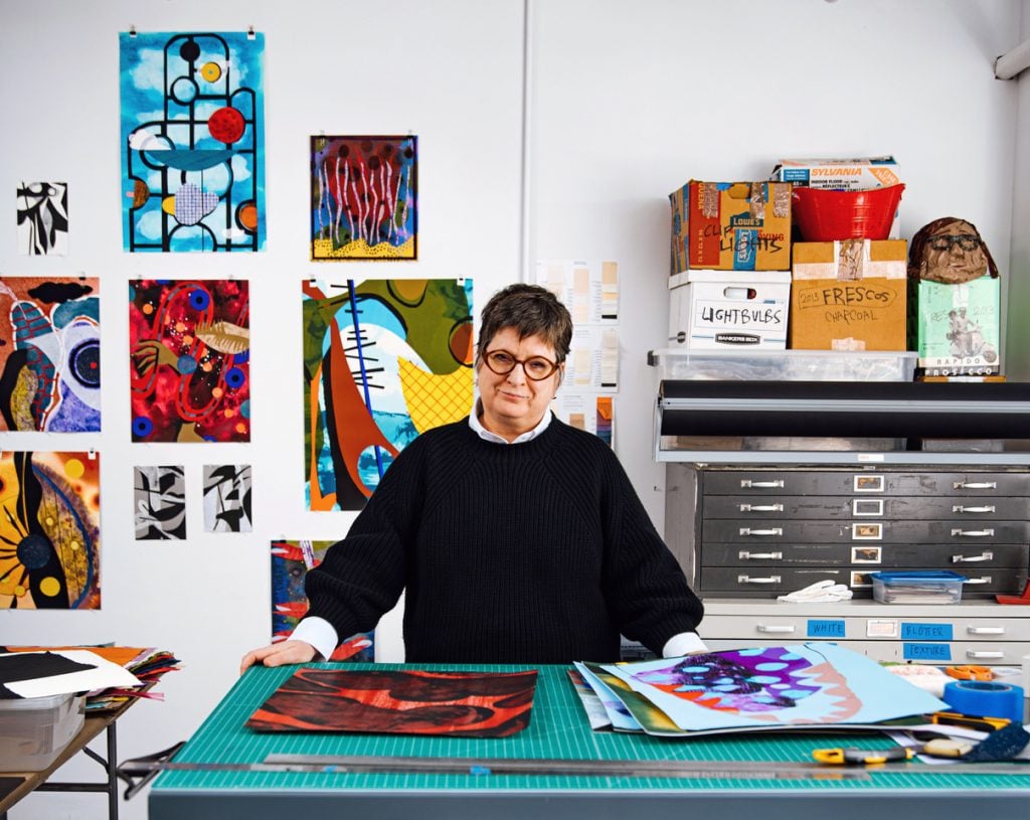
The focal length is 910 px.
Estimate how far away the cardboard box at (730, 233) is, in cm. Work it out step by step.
Endpoints: (671, 227), (791, 227)
Actual span ≈ 35.9 cm
Span in pixels = 791 − 671 = 120 px
Depth = focal length × actual span / span in pixels = 910 × 35.9 / 120 = 272.2 cm
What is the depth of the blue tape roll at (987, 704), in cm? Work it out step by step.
Endpoints: (942, 694), (1023, 704)
Actual span ≈ 10.2 cm
Span in pixels = √((1023 − 942)² + (704 − 694)²) = 82 px
Depth = focal length × actual span / span in pixels = 910 × 10.2 / 82 = 113.2 cm
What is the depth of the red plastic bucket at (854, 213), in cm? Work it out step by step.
Endpoints: (791, 216), (897, 211)
Actual span ≈ 31.9 cm
Span in pixels = √((897 − 791)² + (216 − 211)²) = 106 px
Depth = focal length × actual span / span in pixels = 910 × 31.9 / 106 = 273.9 cm
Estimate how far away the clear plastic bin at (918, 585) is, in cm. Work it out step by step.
Endpoints: (871, 587), (963, 587)
Actual span ≈ 26.6 cm
Span in pixels = 963 − 871 = 92 px
Depth = focal length × actual span / span in pixels = 910 × 26.6 / 92 = 263.1 cm
